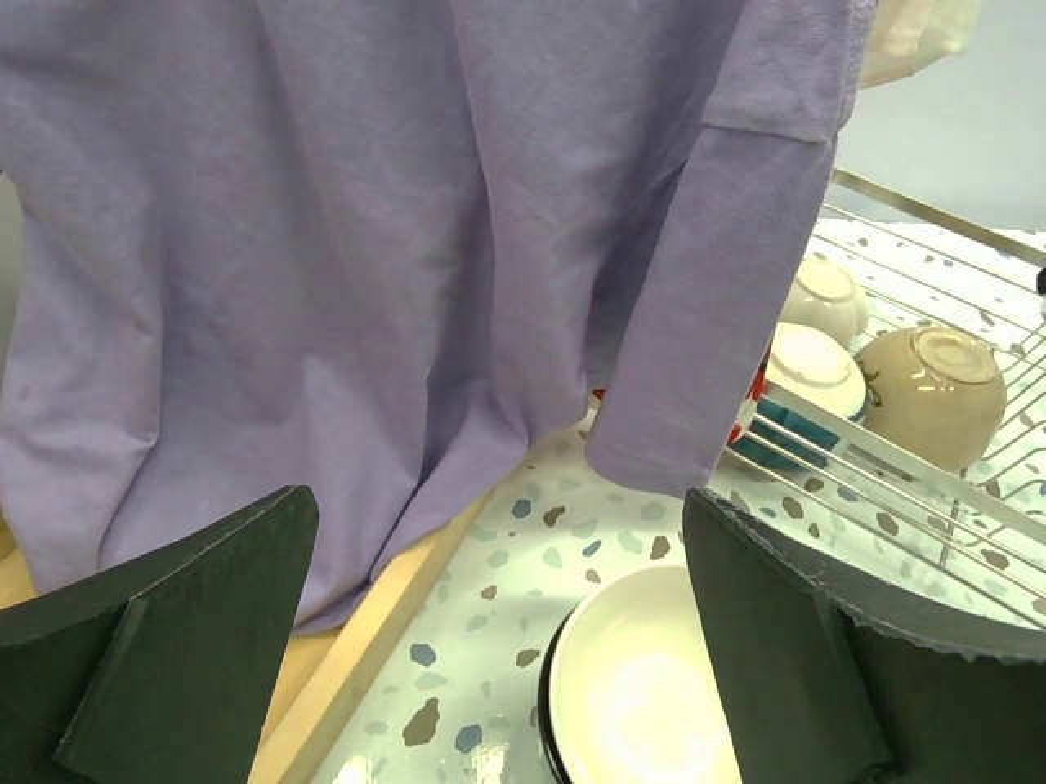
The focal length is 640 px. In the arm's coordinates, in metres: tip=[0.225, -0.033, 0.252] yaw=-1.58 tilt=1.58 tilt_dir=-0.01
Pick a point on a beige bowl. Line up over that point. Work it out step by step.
Beige bowl: at (932, 376)
Spot straight below the gripper: (463, 758)
Offset right in the image ≈ 0.308 m
Offset up in the image ≈ 0.223 m
Image right, in the arm's axes = (cos(yaw), sin(yaw)) = (cos(-1.58), sin(-1.58)) = (-0.009, -1.000)
Image up, in the arm's axes = (-sin(yaw), cos(yaw)) = (1.000, -0.009)
Move = offset right × image right + offset up × image up = 0.308 × (-0.009, -1.000) + 0.223 × (1.000, -0.009) = (0.220, -0.310) m
New position = tip + move = (0.225, -0.033) + (0.220, -0.310) = (0.445, -0.343) m
Distance to move = √(0.220² + (-0.310)²) = 0.380 m
Already lined up (within 0.02 m)? 0.380 ≥ 0.02, so no
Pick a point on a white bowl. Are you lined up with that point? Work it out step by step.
White bowl: at (638, 717)
Spot straight below the gripper: (463, 758)
Offset right in the image ≈ 0.079 m
Offset up in the image ≈ 0.006 m
Image right, in the arm's axes = (cos(yaw), sin(yaw)) = (cos(-1.58), sin(-1.58)) = (-0.009, -1.000)
Image up, in the arm's axes = (-sin(yaw), cos(yaw)) = (1.000, -0.009)
Move = offset right × image right + offset up × image up = 0.079 × (-0.009, -1.000) + 0.006 × (1.000, -0.009) = (0.005, -0.079) m
New position = tip + move = (0.225, -0.033) + (0.005, -0.079) = (0.230, -0.112) m
Distance to move = √(0.005² + (-0.079)²) = 0.079 m
Lined up (within 0.02 m)? 0.079 ≥ 0.02, so no
